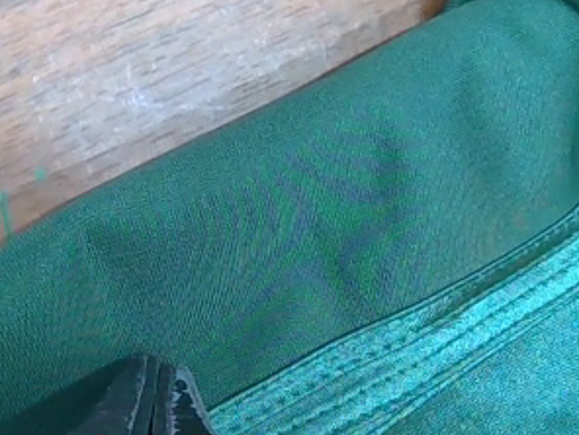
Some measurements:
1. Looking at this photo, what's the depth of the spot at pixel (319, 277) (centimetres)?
Maybe 16 centimetres.
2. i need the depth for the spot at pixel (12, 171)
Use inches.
6 inches from the camera.
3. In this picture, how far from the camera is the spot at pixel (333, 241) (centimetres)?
The camera is 16 centimetres from the spot at pixel (333, 241).
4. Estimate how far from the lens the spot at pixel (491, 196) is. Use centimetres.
Maybe 17 centimetres.
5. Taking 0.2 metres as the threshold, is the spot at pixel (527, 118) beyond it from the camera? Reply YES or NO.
NO
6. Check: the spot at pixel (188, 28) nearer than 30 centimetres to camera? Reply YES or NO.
YES
